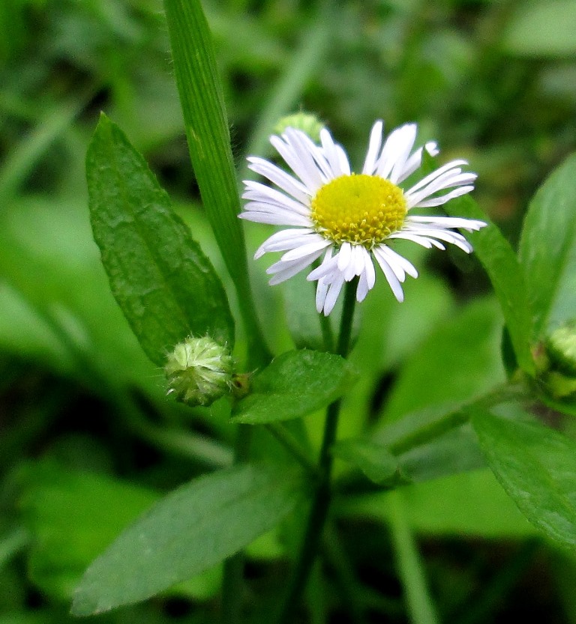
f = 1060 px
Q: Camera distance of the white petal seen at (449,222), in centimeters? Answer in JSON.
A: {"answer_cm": 7}
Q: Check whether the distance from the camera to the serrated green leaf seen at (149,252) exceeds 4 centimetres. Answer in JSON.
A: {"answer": true}
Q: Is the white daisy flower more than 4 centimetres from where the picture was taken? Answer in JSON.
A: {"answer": true}
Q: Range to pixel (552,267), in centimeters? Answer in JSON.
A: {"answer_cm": 9}
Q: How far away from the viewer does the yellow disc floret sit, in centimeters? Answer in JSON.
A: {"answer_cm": 8}
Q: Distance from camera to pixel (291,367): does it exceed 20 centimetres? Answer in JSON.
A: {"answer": false}
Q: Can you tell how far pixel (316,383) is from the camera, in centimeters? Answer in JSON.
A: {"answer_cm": 7}
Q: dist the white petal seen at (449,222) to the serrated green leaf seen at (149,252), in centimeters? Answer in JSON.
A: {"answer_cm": 2}
